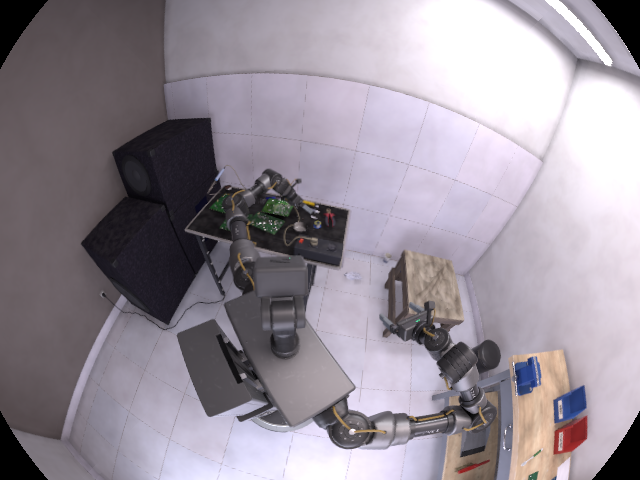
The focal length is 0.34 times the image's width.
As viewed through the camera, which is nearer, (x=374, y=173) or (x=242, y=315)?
(x=242, y=315)

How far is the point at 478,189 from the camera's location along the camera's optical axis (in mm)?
1432

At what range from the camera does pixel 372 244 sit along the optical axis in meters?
2.096

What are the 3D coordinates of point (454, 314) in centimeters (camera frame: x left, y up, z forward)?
(-92.3, -51.1, 124.4)

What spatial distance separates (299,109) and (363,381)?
1.987 m

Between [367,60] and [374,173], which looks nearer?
[367,60]

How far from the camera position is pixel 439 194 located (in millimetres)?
1566

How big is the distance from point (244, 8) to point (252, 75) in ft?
1.856

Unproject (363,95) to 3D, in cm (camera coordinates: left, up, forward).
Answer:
(-28.4, 94.3, 119.3)

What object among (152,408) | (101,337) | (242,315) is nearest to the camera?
(242,315)

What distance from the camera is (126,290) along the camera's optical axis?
1.040 meters

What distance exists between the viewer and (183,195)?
1.359m

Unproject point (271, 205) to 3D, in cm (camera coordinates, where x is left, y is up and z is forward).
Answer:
(29.8, 21.2, 131.2)

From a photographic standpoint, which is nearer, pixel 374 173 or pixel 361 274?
pixel 374 173

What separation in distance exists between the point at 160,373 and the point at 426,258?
2254 mm

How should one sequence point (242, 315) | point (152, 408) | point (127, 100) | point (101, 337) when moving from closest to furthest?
point (242, 315)
point (152, 408)
point (127, 100)
point (101, 337)

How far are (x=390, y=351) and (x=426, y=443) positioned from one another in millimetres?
844

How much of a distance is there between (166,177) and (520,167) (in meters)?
2.624

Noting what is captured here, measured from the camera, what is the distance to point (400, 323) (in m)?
0.568

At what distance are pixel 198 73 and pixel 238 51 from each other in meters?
0.409

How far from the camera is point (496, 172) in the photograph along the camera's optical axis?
128.3 centimetres

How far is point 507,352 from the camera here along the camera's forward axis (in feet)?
3.721

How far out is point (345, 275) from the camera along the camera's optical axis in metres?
1.971
